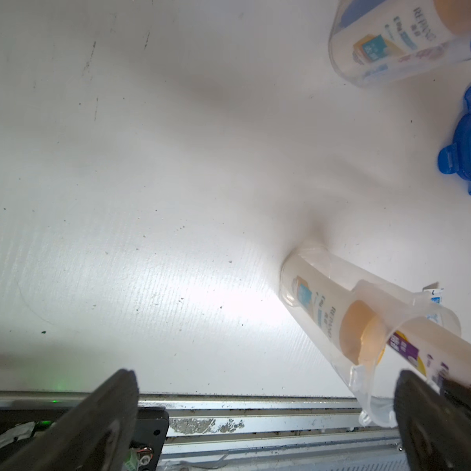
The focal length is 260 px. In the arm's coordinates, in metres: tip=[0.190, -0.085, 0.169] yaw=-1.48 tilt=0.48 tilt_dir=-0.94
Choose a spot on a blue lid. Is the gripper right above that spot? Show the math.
Blue lid: at (469, 157)
Going straight down, the gripper lands at: (193, 257)
Offset right in the image ≈ 0.337 m
Offset up in the image ≈ 0.083 m
Image right, in the arm's axes = (cos(yaw), sin(yaw)) = (cos(-1.48), sin(-1.48)) = (0.091, -0.996)
Image up, in the arm's axes = (-sin(yaw), cos(yaw)) = (0.996, 0.091)
Move = offset right × image right + offset up × image up = 0.337 × (0.091, -0.996) + 0.083 × (0.996, 0.091) = (0.113, -0.328) m
Target = tip + move = (0.190, -0.085) + (0.113, -0.328) = (0.303, -0.413) m
Length of the move = √(0.113² + (-0.328)²) = 0.347 m
Lined up (within 0.02 m)? 0.347 ≥ 0.02, so no
